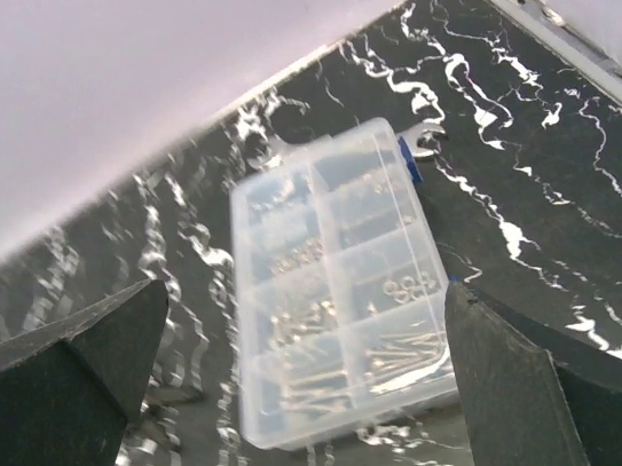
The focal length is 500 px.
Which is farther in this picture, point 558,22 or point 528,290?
point 558,22

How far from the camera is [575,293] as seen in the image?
276 millimetres

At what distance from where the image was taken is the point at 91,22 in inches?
18.47

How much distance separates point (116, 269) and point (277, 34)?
0.952ft

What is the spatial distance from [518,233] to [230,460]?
235 mm

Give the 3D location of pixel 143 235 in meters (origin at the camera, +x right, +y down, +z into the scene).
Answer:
(-0.163, 0.002, 0.491)

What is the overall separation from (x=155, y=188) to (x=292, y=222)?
230 millimetres

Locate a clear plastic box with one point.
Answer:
[333,242]

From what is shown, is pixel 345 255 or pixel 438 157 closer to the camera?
pixel 345 255

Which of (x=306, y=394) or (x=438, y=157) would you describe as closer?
(x=306, y=394)

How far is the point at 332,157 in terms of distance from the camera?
0.365 m

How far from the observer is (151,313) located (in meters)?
0.143

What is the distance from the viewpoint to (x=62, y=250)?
545mm

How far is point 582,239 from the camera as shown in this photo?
290 millimetres

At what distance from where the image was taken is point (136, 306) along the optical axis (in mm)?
132

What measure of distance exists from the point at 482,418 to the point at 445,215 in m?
0.245

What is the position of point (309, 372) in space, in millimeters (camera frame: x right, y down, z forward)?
(-1, 79, 282)

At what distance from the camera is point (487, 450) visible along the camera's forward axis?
11.0 centimetres
